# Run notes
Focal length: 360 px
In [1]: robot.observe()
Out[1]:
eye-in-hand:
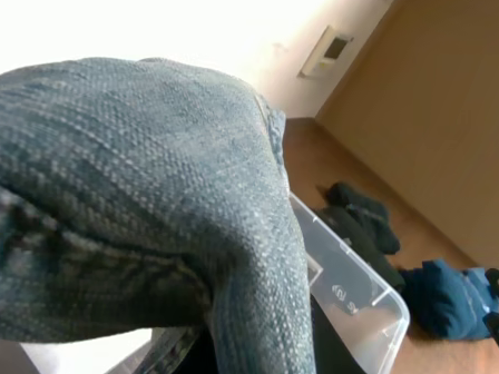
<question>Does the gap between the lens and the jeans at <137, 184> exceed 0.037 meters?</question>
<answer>yes</answer>
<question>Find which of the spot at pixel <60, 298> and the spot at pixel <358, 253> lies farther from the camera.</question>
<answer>spot at pixel <358, 253></answer>
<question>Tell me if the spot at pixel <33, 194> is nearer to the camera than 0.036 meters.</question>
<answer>no</answer>
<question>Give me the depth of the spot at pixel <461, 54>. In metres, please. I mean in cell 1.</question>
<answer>0.822</answer>
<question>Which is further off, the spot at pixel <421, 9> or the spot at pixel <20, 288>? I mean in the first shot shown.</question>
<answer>spot at pixel <421, 9></answer>
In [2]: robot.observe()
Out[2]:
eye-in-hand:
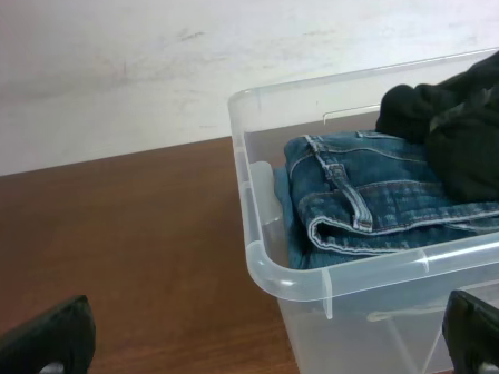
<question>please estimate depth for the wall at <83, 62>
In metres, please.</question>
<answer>0.559</answer>
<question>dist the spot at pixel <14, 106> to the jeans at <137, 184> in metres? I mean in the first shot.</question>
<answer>0.028</answer>
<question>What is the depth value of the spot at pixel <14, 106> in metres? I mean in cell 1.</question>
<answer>0.070</answer>
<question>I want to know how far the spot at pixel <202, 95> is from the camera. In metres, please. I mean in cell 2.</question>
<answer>0.594</answer>
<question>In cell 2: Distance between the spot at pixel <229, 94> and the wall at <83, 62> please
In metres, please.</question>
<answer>0.223</answer>
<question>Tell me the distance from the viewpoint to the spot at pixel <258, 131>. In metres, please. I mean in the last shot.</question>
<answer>0.391</answer>
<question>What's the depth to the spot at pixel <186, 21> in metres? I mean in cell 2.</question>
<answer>0.534</answer>
